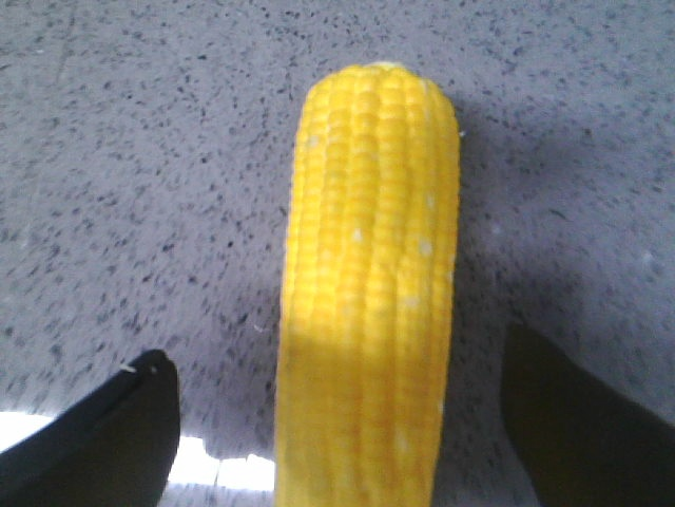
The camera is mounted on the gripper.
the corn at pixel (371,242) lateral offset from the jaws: 6 mm right
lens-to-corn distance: 133 mm
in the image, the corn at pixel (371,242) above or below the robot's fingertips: above
